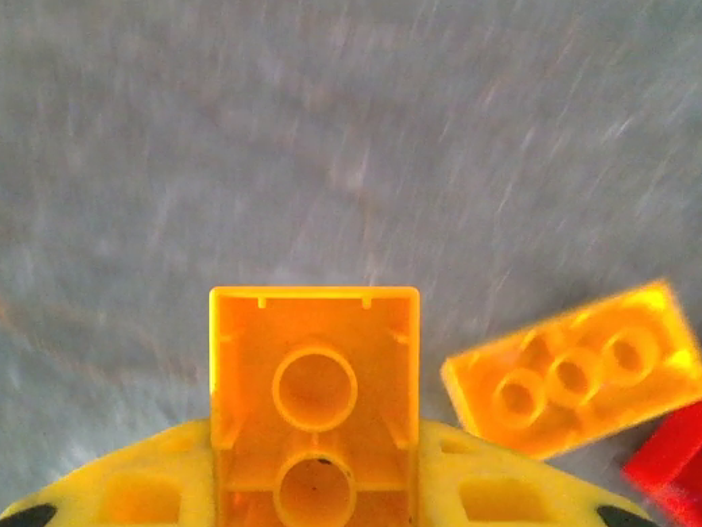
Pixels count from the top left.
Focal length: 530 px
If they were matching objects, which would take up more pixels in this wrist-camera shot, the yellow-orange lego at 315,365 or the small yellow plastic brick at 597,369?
The yellow-orange lego.

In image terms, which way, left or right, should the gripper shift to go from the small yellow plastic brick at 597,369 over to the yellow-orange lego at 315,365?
Left.

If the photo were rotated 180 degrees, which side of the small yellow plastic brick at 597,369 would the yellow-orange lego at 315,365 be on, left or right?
Right.

